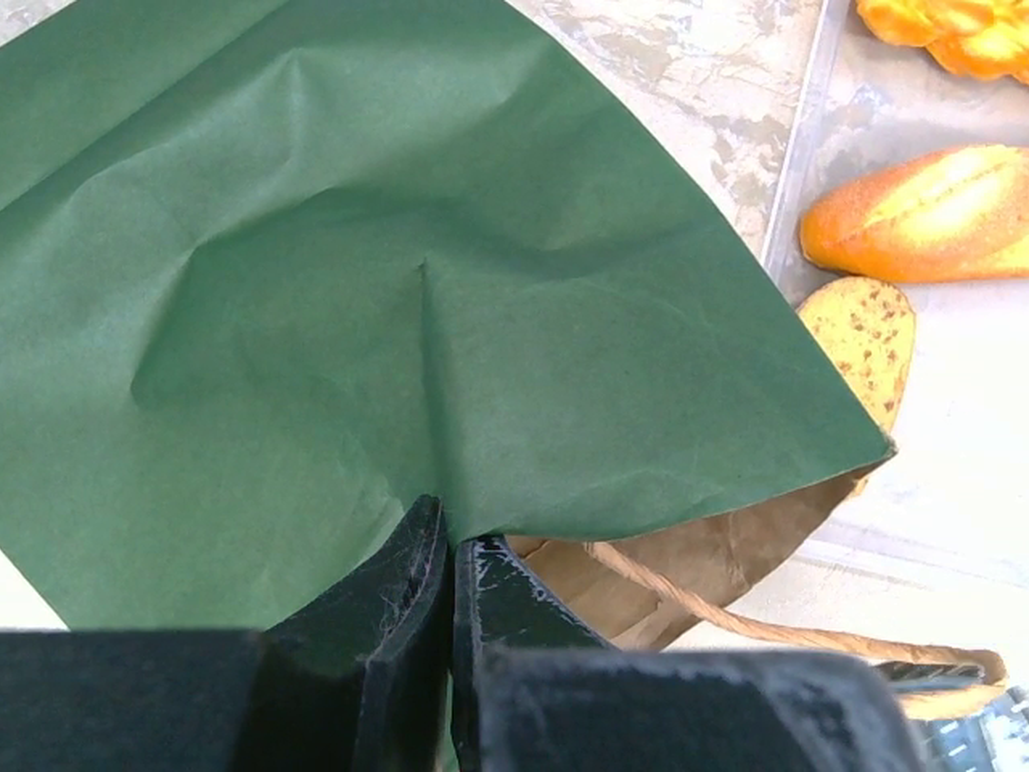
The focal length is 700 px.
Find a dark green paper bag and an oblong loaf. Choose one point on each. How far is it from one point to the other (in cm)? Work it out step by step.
Dark green paper bag: pixel (267, 266), depth ≈ 21.8 cm
Oblong loaf: pixel (986, 209), depth ≈ 33.1 cm
Difference across the image ≈ 31.3 cm
Depth difference = 33.1 − 21.8 = 11.3 cm
Distance = √(difference across the image² + depth difference²) = √(31.3² + 11.3²) = 33.3 cm
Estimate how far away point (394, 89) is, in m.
0.216
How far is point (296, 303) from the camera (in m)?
0.206
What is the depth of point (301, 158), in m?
0.225
